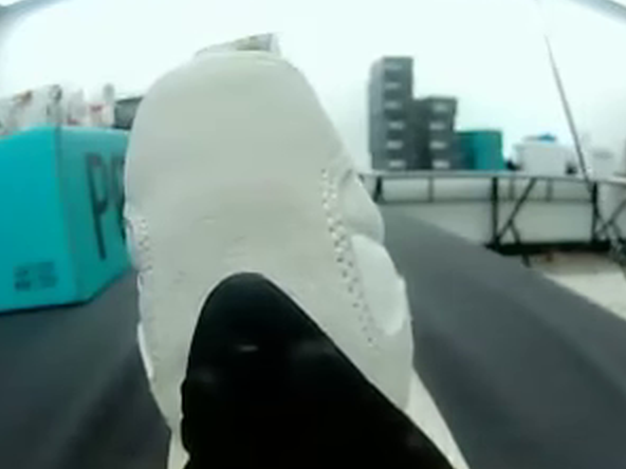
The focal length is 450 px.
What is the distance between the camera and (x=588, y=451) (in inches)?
4.88

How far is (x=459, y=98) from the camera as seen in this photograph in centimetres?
308.4

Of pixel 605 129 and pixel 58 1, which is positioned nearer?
pixel 58 1

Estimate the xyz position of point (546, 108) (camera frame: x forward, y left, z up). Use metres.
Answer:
(3.132, -1.828, 1.076)

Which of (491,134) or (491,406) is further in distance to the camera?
(491,134)

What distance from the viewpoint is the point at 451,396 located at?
0.174 metres

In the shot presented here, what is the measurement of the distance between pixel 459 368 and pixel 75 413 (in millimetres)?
185

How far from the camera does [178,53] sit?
9.687 feet

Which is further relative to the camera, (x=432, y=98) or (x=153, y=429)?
(x=432, y=98)

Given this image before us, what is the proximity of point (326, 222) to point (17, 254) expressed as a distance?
1.145 feet

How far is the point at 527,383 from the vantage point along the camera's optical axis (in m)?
0.177

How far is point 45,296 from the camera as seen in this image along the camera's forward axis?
345 mm

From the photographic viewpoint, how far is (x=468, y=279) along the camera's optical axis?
345 millimetres

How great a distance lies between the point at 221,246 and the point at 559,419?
0.144m

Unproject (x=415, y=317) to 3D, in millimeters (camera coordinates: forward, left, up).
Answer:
(268, -64, -51)

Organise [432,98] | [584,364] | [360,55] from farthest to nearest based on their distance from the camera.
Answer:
[360,55] > [432,98] > [584,364]

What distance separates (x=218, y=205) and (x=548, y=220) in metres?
3.851

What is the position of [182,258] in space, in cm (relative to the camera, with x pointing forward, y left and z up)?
(10.1, 3.0, -0.5)

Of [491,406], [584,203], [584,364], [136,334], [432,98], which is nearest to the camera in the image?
[491,406]

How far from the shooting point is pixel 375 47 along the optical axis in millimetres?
3012

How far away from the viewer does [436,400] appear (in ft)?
0.564

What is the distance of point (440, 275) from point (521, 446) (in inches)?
9.21

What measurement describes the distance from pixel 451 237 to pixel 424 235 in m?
0.038
